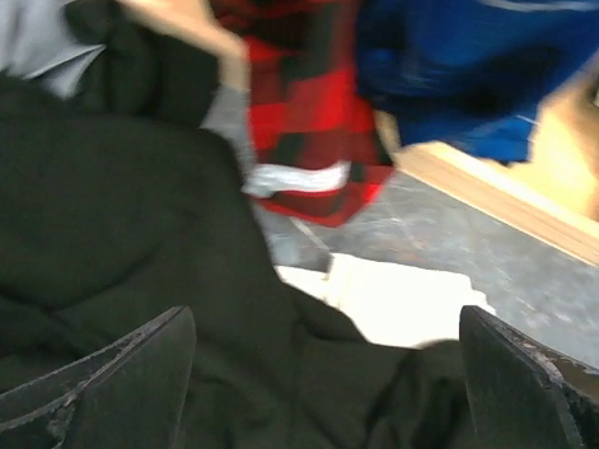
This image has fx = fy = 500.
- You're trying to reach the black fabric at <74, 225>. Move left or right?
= left
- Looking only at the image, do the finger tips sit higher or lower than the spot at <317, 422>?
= higher
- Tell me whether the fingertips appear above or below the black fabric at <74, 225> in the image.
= below
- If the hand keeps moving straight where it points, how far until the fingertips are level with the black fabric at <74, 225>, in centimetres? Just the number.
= 16.0
